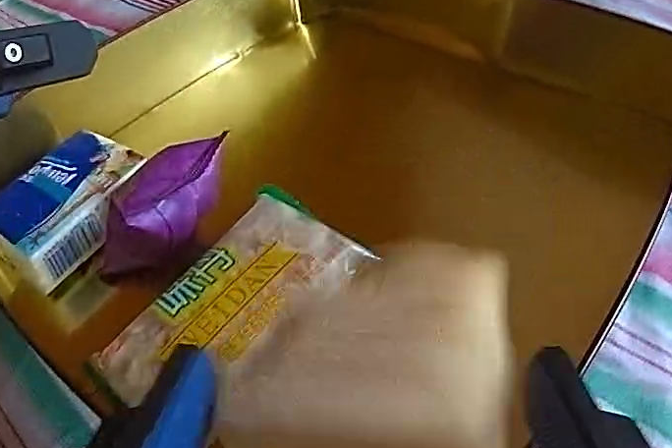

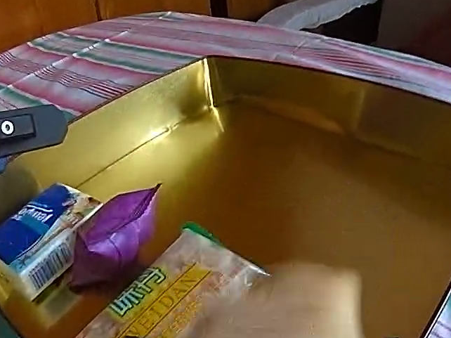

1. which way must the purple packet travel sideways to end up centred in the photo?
Right
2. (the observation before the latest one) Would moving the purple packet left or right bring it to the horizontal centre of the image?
Right
